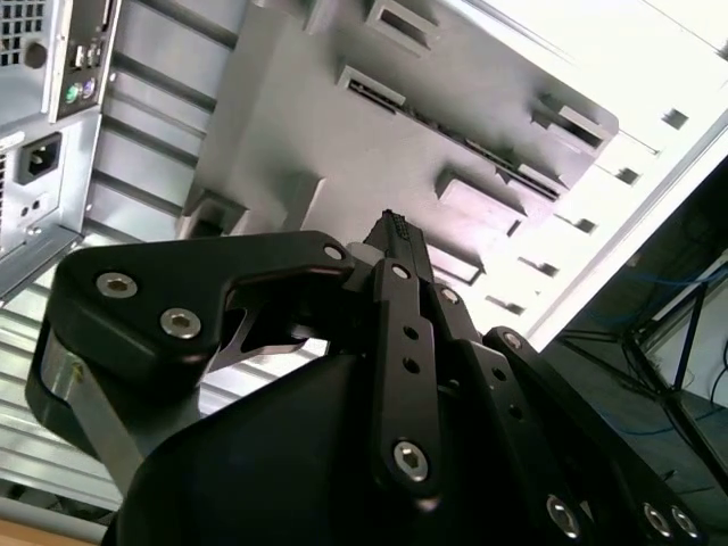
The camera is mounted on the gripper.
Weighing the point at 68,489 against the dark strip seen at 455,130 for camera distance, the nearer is the dark strip seen at 455,130.
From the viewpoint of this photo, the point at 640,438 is 165.4 cm away.
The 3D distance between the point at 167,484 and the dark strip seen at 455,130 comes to 24.9 cm.
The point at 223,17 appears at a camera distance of 24.6 cm.
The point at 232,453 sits 6.3 cm from the camera.
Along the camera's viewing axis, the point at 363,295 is 11.7 cm out.
